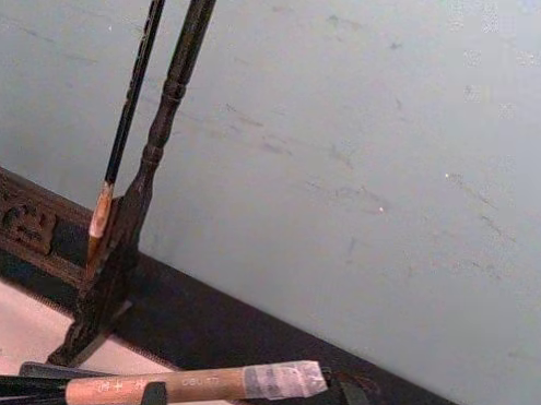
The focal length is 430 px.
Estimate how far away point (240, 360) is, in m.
0.39
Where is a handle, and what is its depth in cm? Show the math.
Pixel: (300, 379)
Edges: (65, 398), (324, 377)
Span in the image = sqrt((324 - 65)**2 + (398 - 377)**2) = 260 px
Physical span ~ 10.3 cm
Distance = focal length * physical span / span in the image = 430 * 10.3 / 260 = 17.0 cm
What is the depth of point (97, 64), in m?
0.44
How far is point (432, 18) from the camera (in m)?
0.35
